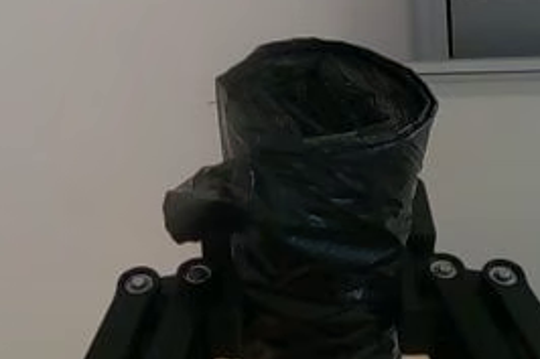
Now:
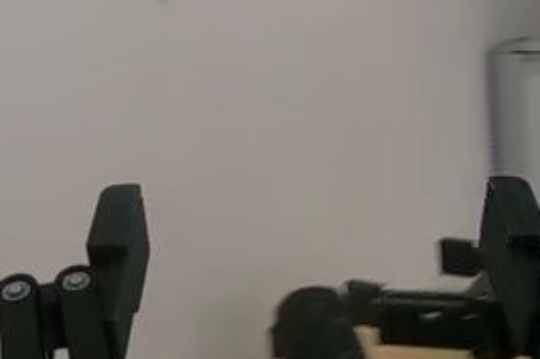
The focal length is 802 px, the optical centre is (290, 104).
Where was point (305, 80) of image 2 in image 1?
[148, 109]
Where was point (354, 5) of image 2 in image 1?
[200, 28]
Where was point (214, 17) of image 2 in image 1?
[43, 43]
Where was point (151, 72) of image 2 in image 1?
out of view
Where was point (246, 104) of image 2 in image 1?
[82, 138]
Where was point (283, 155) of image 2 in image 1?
[124, 192]
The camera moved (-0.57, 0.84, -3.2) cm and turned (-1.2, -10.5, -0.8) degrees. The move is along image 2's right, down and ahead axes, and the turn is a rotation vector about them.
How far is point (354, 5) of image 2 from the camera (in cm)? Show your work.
In image 1: (200, 28)
Lens distortion: small
With the camera's turn undone = (200, 28) rotated by (1.2, 10.5, 0.8) degrees = (349, 11)
Disparity in y = 11 - 5 = 6 px, too small to triangulate
Depth ≈ 55.5 cm
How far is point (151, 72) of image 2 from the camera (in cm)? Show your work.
In image 1: out of view, so can't triangulate
Depth ≈ 41.5 cm
